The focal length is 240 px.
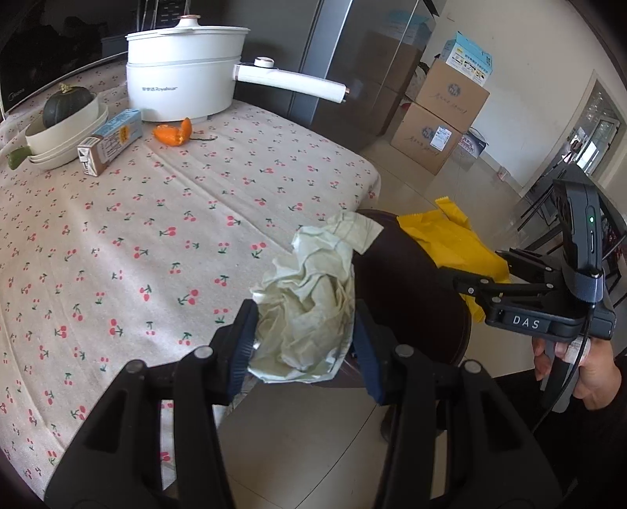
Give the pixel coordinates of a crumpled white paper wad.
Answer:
(309, 309)

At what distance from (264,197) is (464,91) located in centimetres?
124.2

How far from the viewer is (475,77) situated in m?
0.72

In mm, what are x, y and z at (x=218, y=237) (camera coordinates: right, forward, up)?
(-78, 216, 8)

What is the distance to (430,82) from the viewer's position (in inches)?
34.91

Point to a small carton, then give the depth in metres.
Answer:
(114, 141), 0.234 metres

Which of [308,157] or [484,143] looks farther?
[484,143]

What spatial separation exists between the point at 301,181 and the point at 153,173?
7.60 inches

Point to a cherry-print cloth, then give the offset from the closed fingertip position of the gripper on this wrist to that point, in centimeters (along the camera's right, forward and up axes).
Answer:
(156, 234), offset (-14.0, 7.0, 4.6)

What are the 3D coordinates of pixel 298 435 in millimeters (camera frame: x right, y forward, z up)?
(-10, 367, -371)

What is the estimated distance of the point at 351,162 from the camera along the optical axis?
0.37m

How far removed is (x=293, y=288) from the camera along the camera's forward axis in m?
0.11

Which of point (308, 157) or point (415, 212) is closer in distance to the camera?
point (308, 157)

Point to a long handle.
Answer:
(294, 81)

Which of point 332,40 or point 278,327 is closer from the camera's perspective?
point 278,327

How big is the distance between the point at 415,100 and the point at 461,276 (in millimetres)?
1232

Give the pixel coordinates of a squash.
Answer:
(63,117)

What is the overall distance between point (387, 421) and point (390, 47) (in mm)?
1024

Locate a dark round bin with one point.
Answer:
(415, 297)

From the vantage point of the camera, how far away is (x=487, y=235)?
0.99 m

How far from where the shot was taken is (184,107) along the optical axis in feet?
1.02

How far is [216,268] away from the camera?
196mm

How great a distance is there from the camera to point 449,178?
123.3cm
